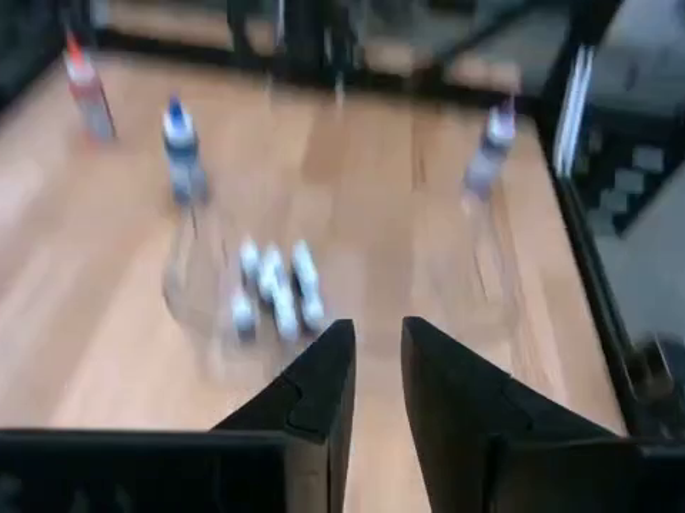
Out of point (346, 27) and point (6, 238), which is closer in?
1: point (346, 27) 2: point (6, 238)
2
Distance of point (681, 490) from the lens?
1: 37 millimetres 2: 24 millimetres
1
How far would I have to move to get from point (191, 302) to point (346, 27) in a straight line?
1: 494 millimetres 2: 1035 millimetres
1
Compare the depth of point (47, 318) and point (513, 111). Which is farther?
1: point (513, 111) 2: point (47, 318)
1
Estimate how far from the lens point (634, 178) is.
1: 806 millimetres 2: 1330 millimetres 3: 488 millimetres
1
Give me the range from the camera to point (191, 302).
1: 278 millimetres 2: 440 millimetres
2
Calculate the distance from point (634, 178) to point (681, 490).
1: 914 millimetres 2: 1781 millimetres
1
